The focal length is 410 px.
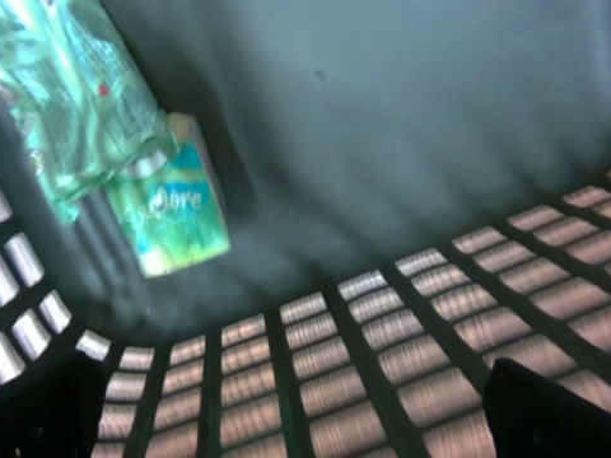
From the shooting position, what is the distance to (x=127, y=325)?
0.246 m

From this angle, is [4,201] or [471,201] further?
[471,201]

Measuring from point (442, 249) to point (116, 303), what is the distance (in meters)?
0.196

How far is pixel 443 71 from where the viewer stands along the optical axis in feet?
0.788

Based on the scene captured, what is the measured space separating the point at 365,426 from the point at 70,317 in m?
0.172

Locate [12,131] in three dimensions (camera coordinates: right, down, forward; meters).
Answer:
(-0.156, -0.052, 0.212)

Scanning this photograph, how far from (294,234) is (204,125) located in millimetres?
82

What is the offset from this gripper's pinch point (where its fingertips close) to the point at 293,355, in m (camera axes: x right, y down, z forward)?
(-0.002, 0.028, 0.106)

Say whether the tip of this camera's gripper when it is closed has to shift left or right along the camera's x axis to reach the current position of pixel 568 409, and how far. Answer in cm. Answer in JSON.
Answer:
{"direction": "right", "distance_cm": 4.9}

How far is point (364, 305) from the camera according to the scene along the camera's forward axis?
21.9cm

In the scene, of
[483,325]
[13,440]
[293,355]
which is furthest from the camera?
[293,355]

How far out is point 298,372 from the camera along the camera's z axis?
189 mm

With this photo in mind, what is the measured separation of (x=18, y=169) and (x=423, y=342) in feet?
0.735

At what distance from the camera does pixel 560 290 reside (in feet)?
0.596

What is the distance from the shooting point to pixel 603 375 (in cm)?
13.9

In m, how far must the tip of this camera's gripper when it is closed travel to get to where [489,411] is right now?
0.047

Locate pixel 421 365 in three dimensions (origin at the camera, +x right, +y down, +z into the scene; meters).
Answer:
(0.047, 0.055, 0.168)

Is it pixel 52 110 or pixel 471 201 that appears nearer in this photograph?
pixel 52 110

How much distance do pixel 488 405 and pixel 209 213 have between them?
15.7 cm

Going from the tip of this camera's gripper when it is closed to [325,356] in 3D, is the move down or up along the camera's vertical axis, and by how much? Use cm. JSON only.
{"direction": "down", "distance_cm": 2.6}

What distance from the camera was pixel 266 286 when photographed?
0.835 ft

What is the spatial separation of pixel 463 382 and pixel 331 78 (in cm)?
16.7

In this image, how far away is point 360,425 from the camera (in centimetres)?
15.2

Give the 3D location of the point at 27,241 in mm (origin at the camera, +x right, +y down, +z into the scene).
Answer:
(-149, 6, 214)

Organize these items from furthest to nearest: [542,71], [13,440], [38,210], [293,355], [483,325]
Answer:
[542,71] > [38,210] > [293,355] > [483,325] > [13,440]

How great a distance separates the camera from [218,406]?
0.604ft
